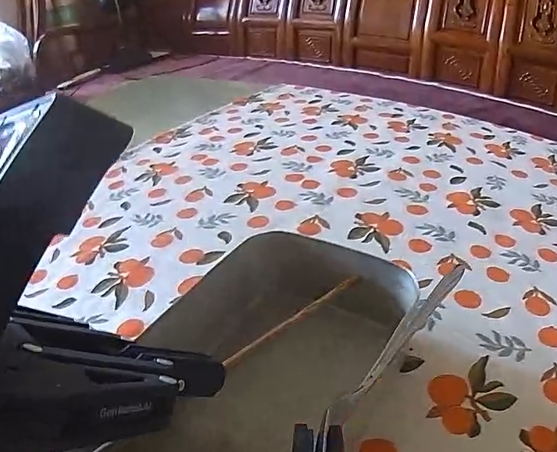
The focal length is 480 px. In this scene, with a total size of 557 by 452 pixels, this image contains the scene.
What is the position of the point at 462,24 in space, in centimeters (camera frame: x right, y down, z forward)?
(49.7, -59.4, 121.3)

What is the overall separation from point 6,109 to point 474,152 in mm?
1704

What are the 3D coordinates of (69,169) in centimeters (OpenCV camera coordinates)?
(-5.9, -1.8, 12.9)

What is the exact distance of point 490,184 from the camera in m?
0.492

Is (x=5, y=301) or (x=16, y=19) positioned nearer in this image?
(x=5, y=301)

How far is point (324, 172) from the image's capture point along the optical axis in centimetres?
52.7

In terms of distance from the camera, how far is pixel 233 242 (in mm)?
422

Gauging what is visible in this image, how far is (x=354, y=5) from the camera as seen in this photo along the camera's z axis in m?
1.402

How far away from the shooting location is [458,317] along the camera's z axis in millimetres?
320

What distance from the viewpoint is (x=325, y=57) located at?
1.507 metres

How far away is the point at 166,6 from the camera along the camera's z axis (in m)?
1.879

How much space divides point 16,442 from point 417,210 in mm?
402

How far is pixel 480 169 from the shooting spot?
0.524 m

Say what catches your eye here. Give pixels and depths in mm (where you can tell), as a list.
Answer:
- wooden chopstick (297, 318): 325 mm
- metal tray (336, 251): 312 mm
- slim metal utensil (401, 336)

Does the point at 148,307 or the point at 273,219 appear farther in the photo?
the point at 273,219

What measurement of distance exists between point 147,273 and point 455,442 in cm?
27.4

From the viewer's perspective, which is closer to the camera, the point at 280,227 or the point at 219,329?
the point at 219,329

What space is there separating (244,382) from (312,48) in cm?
142.8
